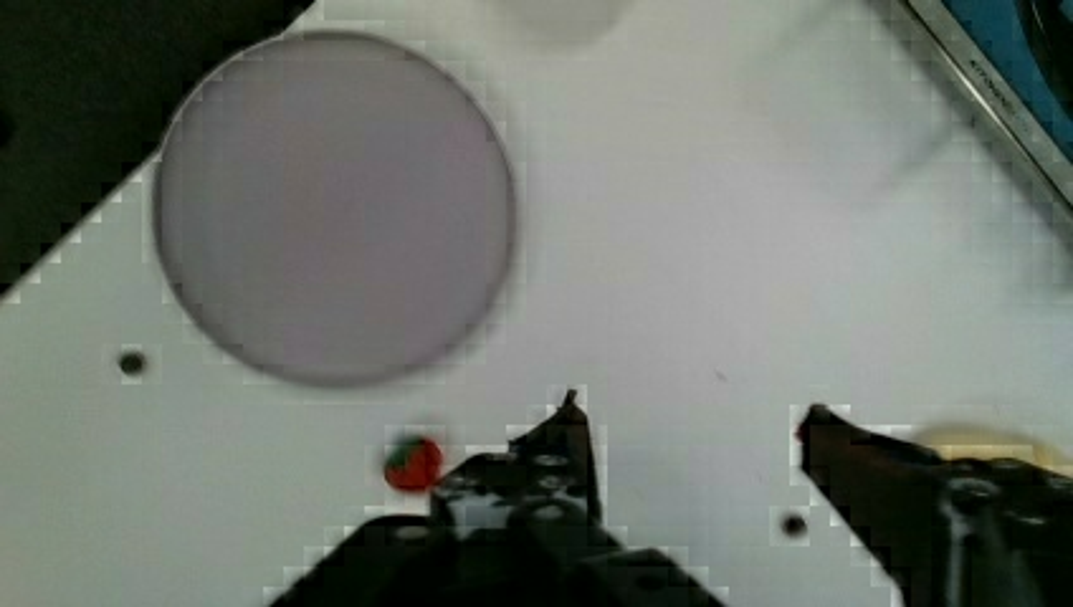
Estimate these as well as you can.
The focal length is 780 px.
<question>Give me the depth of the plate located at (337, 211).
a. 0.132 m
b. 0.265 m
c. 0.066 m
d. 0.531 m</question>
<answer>d. 0.531 m</answer>
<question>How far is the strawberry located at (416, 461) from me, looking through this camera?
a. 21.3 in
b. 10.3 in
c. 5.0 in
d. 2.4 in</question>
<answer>a. 21.3 in</answer>
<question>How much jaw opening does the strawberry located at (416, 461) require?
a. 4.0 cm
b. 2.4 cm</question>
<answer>a. 4.0 cm</answer>
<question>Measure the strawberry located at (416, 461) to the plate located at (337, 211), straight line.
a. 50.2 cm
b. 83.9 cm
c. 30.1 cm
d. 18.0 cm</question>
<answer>d. 18.0 cm</answer>
